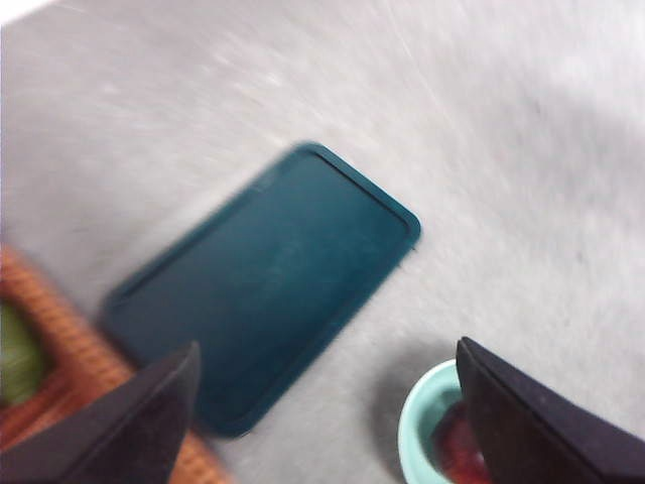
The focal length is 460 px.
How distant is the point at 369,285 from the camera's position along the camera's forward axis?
41.2 centimetres

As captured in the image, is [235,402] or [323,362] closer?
[235,402]

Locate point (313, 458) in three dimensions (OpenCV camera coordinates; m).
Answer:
(-0.012, 0.163, 0.347)

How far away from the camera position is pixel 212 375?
365 millimetres

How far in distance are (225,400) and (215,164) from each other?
0.23 meters

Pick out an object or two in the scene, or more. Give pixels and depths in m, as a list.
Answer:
- bowl (413,424): 0.362 m

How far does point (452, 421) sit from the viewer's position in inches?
12.98

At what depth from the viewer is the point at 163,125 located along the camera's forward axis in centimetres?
48.1

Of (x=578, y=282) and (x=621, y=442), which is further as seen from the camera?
(x=578, y=282)

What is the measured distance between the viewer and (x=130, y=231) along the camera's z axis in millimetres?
421

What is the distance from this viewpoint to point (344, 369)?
37.9cm

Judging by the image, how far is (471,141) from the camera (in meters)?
0.51

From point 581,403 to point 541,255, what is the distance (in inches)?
5.41

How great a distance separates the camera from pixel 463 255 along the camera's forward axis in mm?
440

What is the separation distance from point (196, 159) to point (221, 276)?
0.443ft

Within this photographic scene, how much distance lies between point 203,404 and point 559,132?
0.47 meters

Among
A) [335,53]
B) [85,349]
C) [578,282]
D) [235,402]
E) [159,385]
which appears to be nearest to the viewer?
[159,385]

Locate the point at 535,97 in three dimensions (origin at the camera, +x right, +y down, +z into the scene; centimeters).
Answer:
(24.4, -17.3, 54.7)
